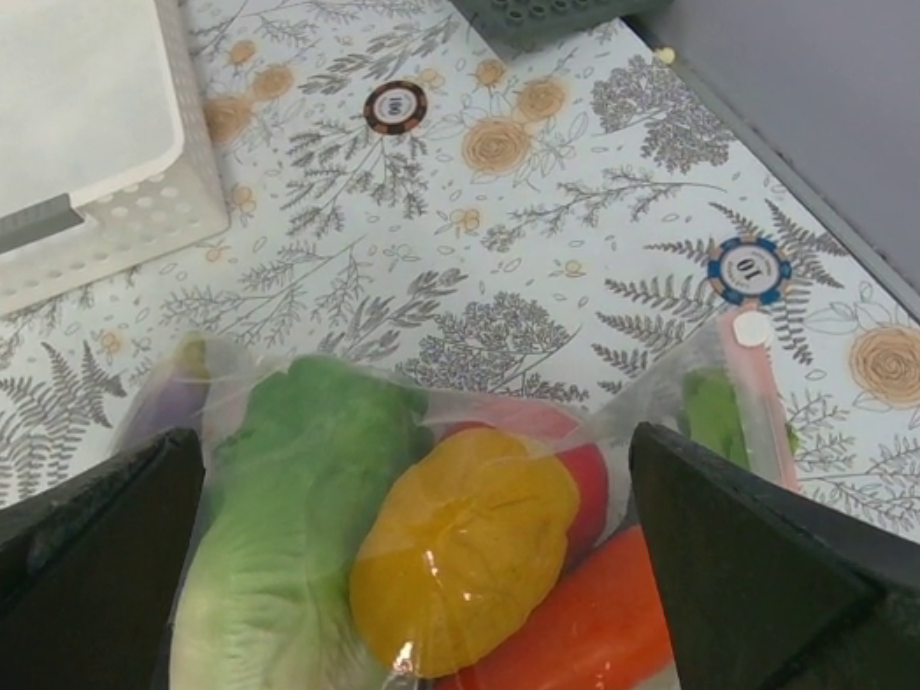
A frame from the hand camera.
Please estimate how far the bag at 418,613 lies ahead of the gripper tips along its pointing axis.

0.9 cm

whats the distance to the food at 273,675 from the gripper fingers

13.7 cm

Tell me the sideways offset of the bag relative to the end effector.

Right: 0.1 cm

